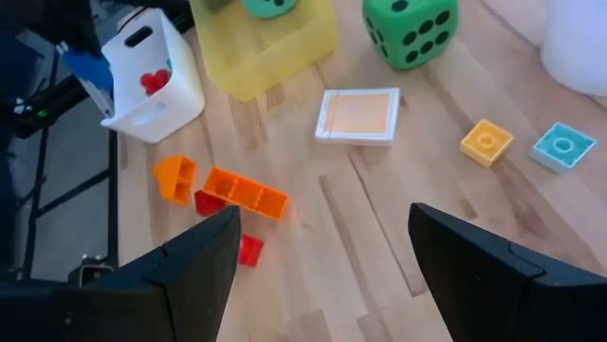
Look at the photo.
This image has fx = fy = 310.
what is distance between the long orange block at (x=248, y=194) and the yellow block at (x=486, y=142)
25.2 cm
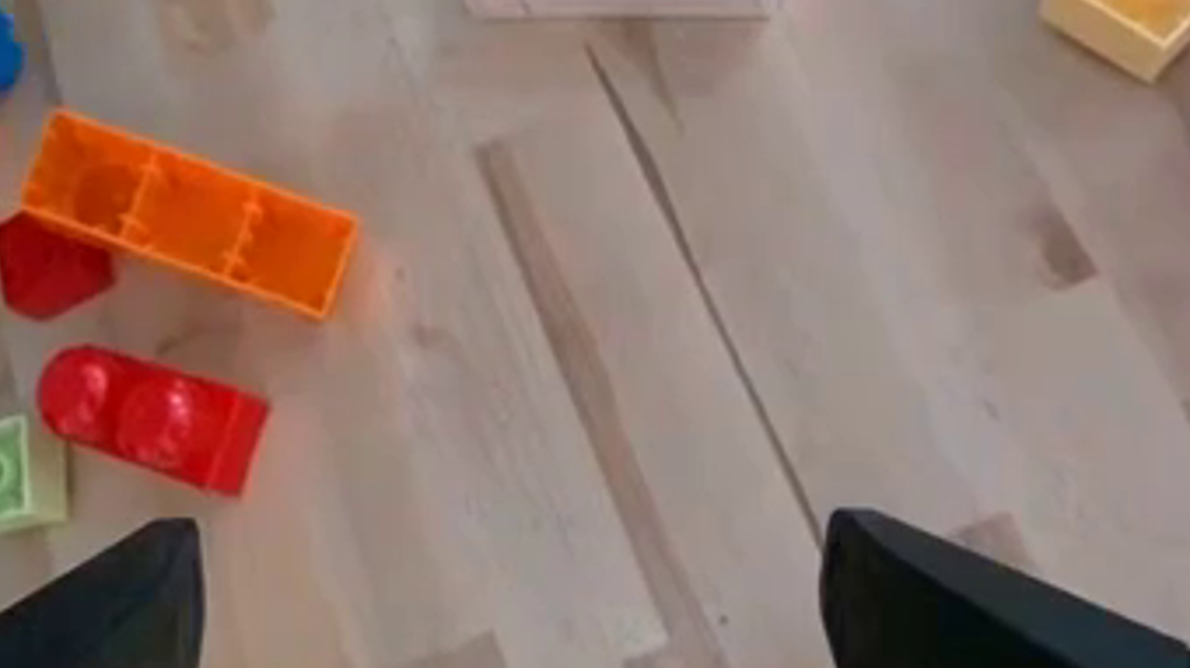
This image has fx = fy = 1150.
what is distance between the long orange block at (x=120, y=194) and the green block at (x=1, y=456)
9.2 cm
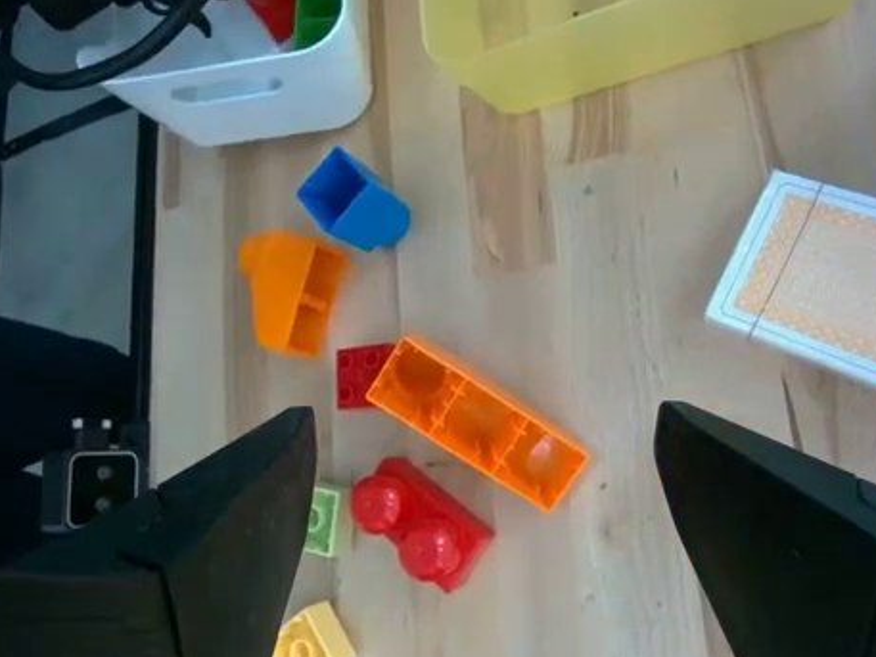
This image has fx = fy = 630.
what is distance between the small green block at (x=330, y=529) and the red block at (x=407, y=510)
5.0 cm
